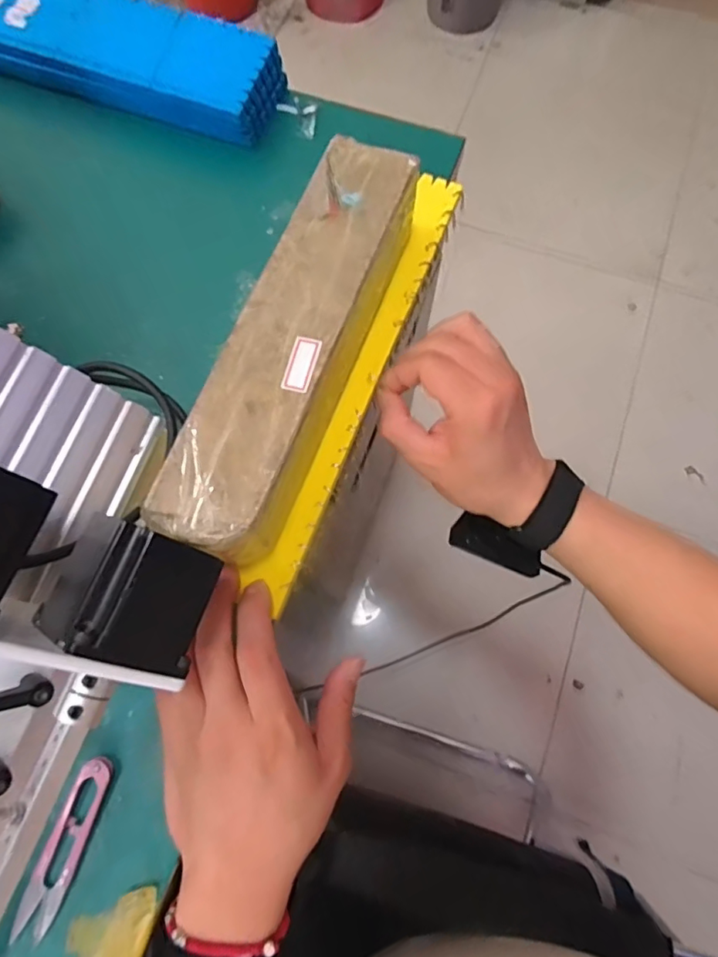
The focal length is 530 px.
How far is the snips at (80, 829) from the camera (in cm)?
30.6
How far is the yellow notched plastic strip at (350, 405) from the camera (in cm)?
36.5
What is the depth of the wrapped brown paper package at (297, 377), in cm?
32.6
